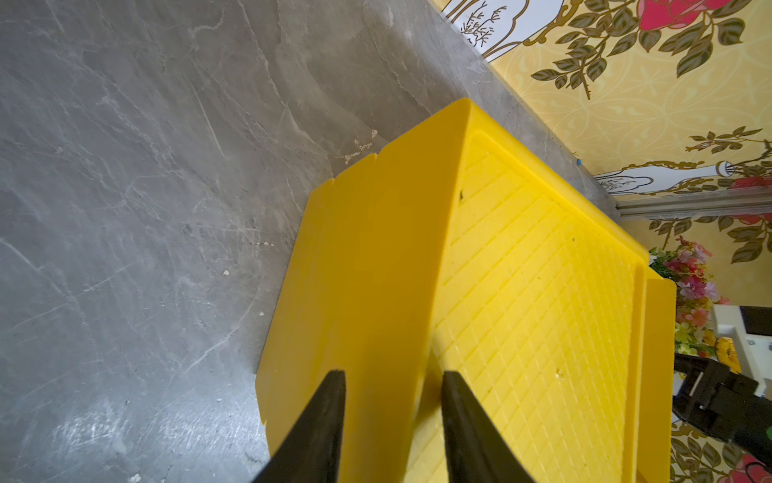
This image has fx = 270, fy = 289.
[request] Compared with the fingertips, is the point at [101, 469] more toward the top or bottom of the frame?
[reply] The point at [101, 469] is closer to the bottom edge than the fingertips.
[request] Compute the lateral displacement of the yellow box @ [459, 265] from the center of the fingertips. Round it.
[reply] 0.03 meters to the right or so.
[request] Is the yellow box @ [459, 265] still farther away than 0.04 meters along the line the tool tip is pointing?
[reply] No
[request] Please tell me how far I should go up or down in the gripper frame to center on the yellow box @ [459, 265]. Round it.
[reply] Target offset 0.03 meters up.
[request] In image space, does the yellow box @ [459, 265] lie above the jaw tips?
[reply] Yes.
